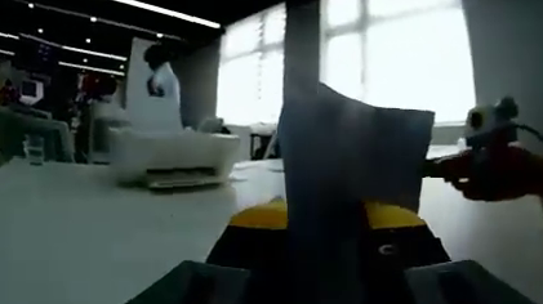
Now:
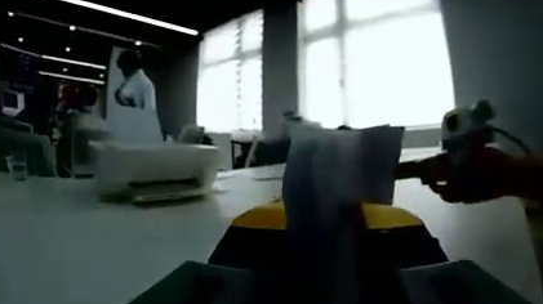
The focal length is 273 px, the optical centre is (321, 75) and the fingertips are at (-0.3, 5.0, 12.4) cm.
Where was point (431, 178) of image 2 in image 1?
[453, 175]
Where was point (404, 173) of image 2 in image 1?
[428, 170]
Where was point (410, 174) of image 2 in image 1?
[433, 172]
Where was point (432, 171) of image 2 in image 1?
[451, 169]
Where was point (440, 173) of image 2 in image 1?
[462, 170]
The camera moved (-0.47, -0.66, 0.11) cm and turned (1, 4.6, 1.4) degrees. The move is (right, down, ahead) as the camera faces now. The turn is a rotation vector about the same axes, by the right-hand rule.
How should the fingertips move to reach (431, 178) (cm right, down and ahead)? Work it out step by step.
In image 1: (453, 175)
Lens distortion: too large to triangulate
Depth by eye ≈ 32.2 cm
Right of the camera ≈ 14.5 cm
Down from the camera ≈ 13.6 cm
From the fingertips = (right, down, depth) − fingertips = (14.5, 13.6, 32.2) − (-0.3, 5.0, 12.4) = (14.8, 8.6, 19.8) cm
Would the fingertips close on that exact spot? no
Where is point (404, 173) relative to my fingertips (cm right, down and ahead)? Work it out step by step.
In image 1: (428, 170)
Lens distortion: too large to triangulate
Depth by eye ≈ 32.6 cm
Right of the camera ≈ 10.7 cm
Down from the camera ≈ 12.7 cm
From the fingertips = (right, down, depth) − fingertips = (10.7, 12.7, 32.6) − (-0.3, 5.0, 12.4) = (11.0, 7.7, 20.2) cm
Would the fingertips close on that exact spot? no
